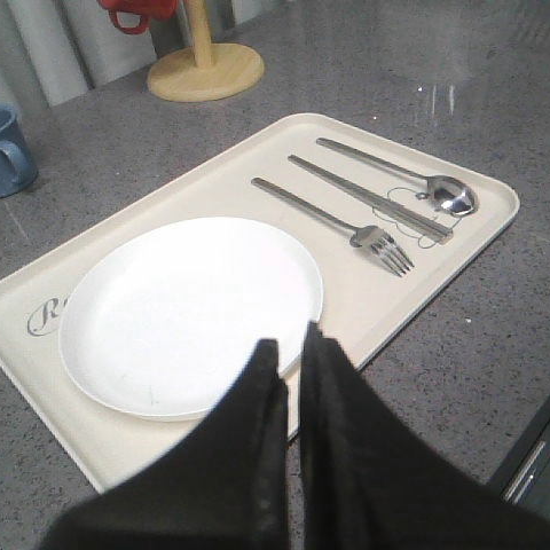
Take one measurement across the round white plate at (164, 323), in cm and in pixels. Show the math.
Physical size ~ 18.4 cm
Opposite edges: (71, 377), (309, 252)
Apparent size = sqrt((309 - 71)**2 + (377 - 252)**2) = 269 px
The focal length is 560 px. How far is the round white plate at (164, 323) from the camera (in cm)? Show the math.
Distance = focal length * physical size / apparent size = 560 * 18.4 / 269 = 38.3 cm
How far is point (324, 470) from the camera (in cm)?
8.4
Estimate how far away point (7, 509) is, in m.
0.317
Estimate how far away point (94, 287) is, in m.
0.425
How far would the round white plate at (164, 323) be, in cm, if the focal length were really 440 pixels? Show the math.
Distance = focal length * physical size / apparent size = 440 * 18.4 / 269 = 30.1 cm
